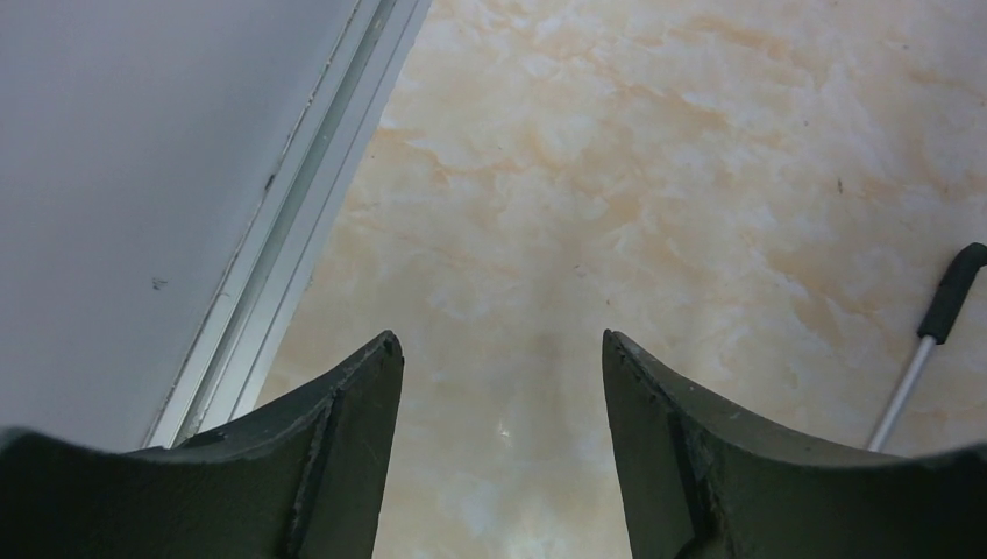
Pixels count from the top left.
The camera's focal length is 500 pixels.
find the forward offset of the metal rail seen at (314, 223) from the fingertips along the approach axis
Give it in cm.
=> 7.5
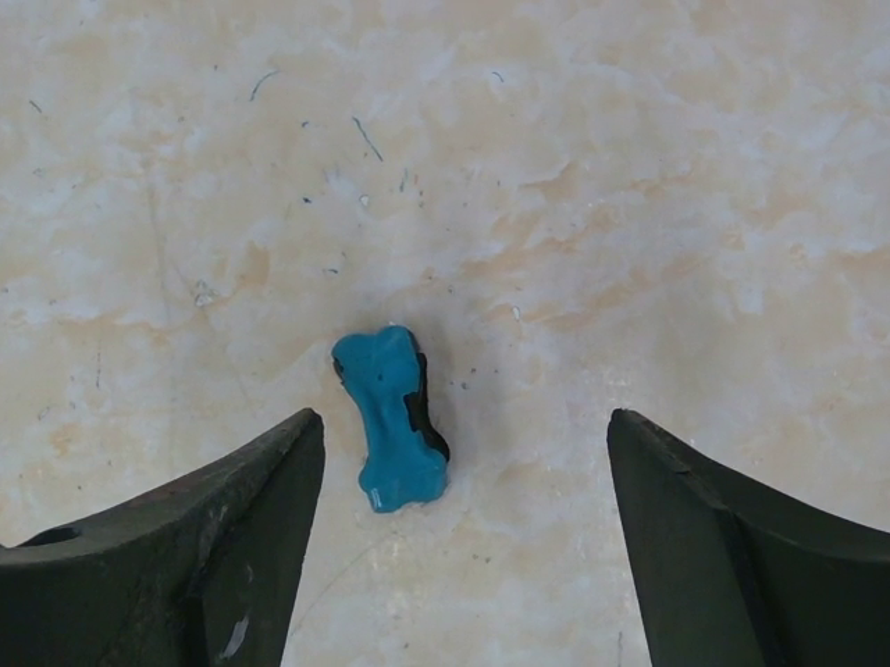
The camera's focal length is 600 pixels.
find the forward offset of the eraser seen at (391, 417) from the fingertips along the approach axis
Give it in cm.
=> 5.2
